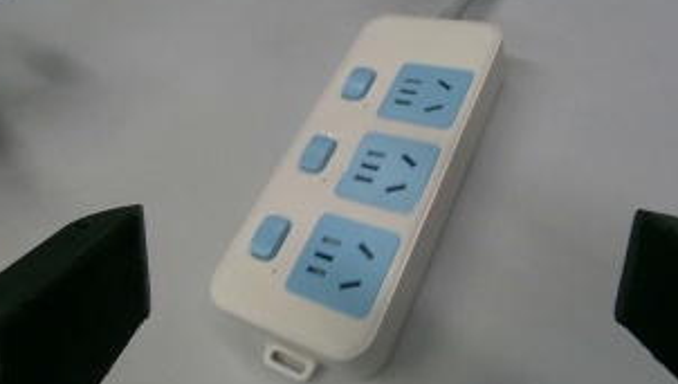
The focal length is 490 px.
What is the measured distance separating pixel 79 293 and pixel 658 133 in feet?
0.71

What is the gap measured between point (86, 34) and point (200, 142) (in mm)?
194

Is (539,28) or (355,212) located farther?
(539,28)

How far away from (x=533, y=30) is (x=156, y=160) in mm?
219

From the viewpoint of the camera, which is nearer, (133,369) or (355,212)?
(355,212)

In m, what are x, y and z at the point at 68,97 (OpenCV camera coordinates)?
(-0.194, -0.068, 0.344)

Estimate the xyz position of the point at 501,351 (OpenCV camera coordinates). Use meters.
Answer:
(0.057, 0.056, 0.174)

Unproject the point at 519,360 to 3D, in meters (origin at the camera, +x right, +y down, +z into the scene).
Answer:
(0.063, 0.058, 0.170)

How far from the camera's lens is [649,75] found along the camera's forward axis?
0.22 meters

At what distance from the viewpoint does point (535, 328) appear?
174 mm

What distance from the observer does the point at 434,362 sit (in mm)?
178

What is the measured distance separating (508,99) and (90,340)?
0.21 metres

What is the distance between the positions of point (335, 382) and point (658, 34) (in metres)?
0.21

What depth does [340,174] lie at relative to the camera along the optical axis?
0.20m

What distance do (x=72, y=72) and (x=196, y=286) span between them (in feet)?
0.77

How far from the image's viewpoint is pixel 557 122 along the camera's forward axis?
8.61 inches

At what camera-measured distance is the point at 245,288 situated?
7.21 inches

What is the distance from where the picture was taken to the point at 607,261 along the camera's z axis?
0.18 metres

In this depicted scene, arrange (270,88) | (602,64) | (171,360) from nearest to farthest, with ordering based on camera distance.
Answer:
(171,360), (602,64), (270,88)

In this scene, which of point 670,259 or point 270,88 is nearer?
point 670,259

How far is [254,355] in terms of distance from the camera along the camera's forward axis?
19.8 centimetres

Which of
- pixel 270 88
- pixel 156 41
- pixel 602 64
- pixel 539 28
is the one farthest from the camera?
pixel 156 41

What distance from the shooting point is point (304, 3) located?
32.4 centimetres
